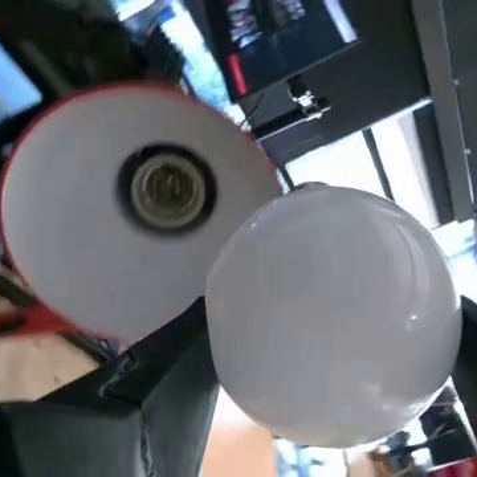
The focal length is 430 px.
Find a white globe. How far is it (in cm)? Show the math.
Pixel: (333, 302)
Endpoints: (322, 187), (346, 446)
Apparent size = sqrt((346 - 322)^2 + (446 - 187)^2) = 260 px
Actual size: about 5.3 cm
Distance = focal length * actual size / apparent size = 430 * 5.3 / 260 = 8.8 cm
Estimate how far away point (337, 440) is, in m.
0.09
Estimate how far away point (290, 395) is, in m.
0.08
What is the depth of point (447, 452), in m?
2.93
